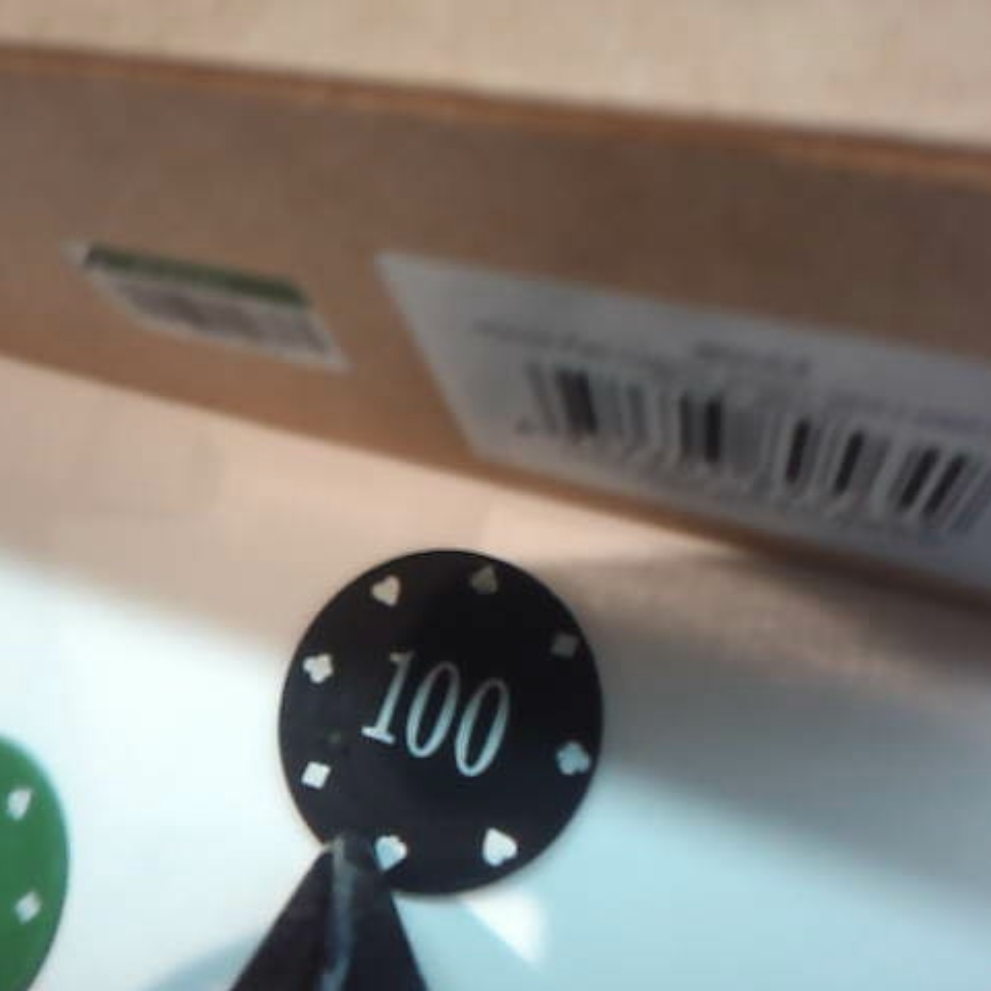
(1) Which way to the long brown rectangular box at x=176, y=186 from the tool tip, left or right?
1) left
2) right
Solution: 1
(2) In the wrist camera image, what side-to-side and up-down translation aligns the tool tip with the black chip at x=440, y=719? Roughly is fine.
Solution: Right by 1 cm, up by 0 cm
(3) How far away from the viewer does the black chip at x=440, y=719 sit?
1) 23 cm
2) 11 cm
Solution: 2
(4) In the wrist cam, what up/down offset separates the end effector's pointing axis from the long brown rectangular box at x=176, y=186?
1) down by 6 cm
2) up by 6 cm
Solution: 2
